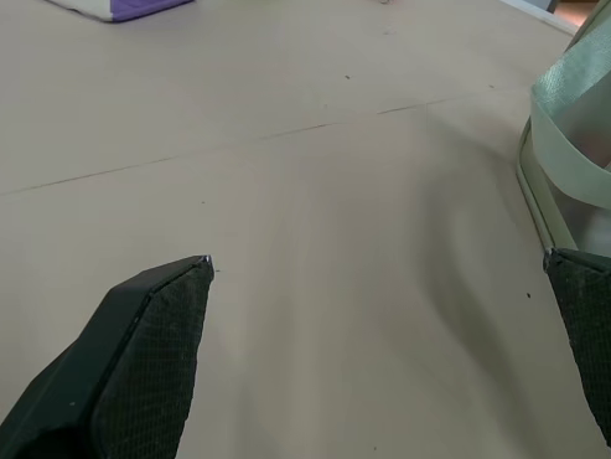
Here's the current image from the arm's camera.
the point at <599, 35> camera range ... 9.2 in
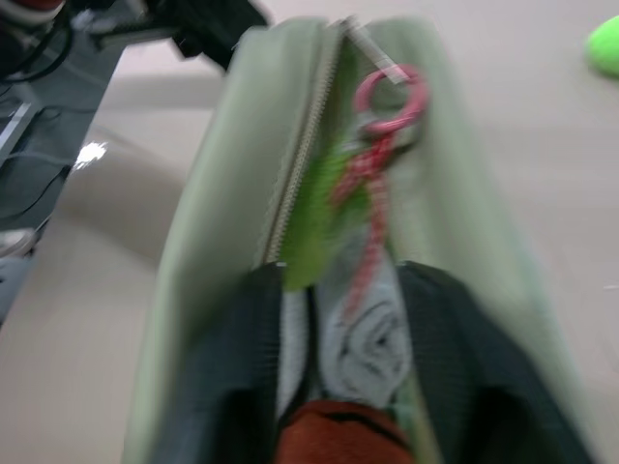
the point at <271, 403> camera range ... 2.7 in
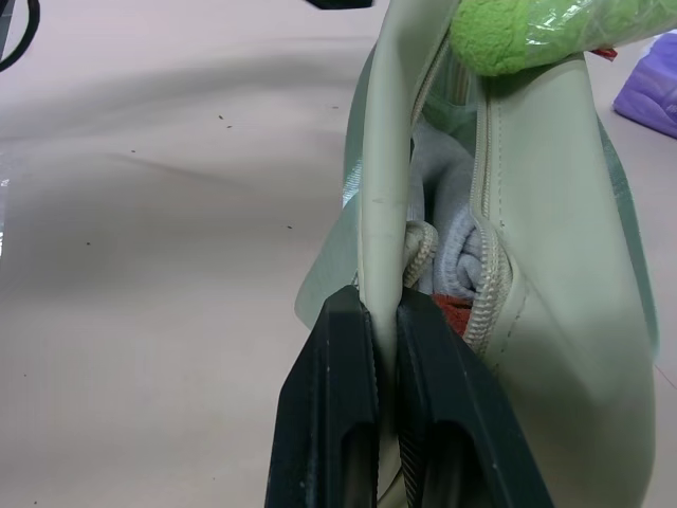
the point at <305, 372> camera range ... 2.6 in
